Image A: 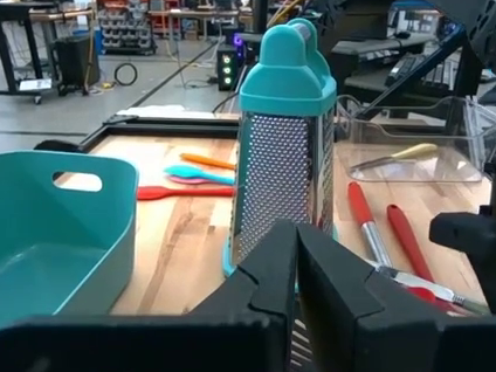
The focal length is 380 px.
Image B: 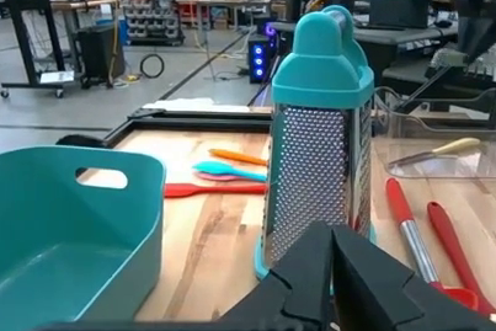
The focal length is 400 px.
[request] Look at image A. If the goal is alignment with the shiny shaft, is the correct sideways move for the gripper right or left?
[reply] Right.
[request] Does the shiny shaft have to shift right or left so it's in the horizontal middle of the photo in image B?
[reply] Left.
